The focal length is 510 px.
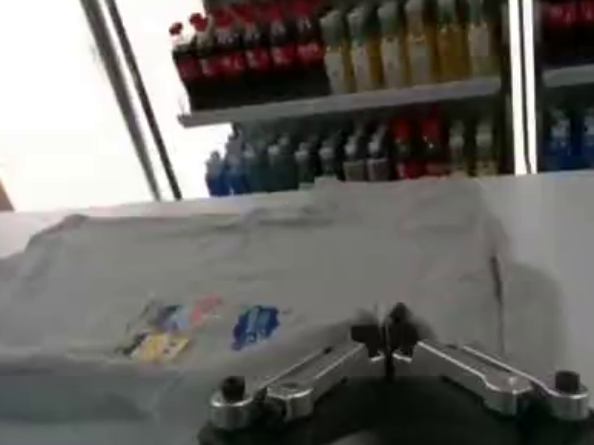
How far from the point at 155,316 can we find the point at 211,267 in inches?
2.95

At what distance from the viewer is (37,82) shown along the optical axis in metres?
2.460

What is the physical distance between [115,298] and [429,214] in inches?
12.05

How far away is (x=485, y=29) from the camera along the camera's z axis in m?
1.134

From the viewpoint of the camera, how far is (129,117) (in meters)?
2.307

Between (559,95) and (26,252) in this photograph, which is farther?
(559,95)

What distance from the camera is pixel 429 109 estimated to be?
4.623 feet

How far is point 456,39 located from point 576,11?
26.9 cm

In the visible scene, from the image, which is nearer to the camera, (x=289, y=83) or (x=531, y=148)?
(x=531, y=148)

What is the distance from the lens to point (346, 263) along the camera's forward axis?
0.451m

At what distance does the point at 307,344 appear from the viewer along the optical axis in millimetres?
335

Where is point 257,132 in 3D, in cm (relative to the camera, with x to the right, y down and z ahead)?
(-12.3, -29.0, 168.6)

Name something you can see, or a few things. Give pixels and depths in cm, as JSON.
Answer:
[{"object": "shirt", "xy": [260, 280], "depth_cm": 46.3}]

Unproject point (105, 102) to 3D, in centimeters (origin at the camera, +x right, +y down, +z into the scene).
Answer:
(-83.3, -53.0, 238.2)

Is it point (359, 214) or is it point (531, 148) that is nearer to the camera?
point (359, 214)

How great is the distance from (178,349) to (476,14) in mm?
1058

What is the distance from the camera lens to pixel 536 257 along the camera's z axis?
0.387m

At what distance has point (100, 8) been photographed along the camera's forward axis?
84.08 inches
